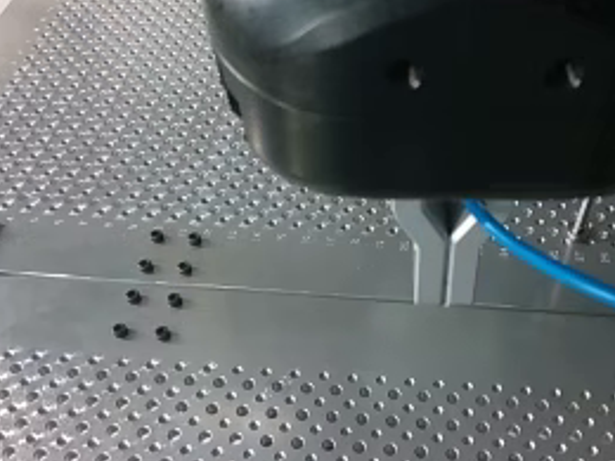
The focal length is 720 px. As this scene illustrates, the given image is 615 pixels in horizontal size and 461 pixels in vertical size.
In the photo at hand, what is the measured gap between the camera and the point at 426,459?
1.468 ft

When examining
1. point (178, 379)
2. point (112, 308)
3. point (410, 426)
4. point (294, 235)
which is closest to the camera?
point (410, 426)

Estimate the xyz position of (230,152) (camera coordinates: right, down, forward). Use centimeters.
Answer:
(-6.8, -7.0, 65.7)

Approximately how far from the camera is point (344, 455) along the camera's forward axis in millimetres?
456

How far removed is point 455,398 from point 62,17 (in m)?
0.602

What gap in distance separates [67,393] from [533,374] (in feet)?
1.038

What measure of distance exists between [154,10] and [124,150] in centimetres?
22.8

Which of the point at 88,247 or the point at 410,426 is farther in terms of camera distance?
the point at 88,247

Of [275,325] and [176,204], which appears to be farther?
[176,204]

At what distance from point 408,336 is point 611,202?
225 mm

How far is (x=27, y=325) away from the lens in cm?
54.4

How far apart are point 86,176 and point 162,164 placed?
0.063 meters

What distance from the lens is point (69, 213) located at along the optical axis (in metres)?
0.618

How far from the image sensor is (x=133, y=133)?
26.84 inches

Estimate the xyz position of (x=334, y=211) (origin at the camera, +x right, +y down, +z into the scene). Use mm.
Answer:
(23, -16, 600)

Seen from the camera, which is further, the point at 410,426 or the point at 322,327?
the point at 322,327

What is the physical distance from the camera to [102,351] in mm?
524

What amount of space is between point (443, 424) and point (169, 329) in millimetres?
207

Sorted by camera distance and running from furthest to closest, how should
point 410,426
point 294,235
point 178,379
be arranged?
point 294,235
point 178,379
point 410,426

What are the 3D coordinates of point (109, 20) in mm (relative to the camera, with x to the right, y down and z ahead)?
(-209, -225, 810)

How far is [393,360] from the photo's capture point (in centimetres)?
49.9

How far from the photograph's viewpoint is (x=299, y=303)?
53.8cm

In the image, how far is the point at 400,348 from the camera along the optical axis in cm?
50.6
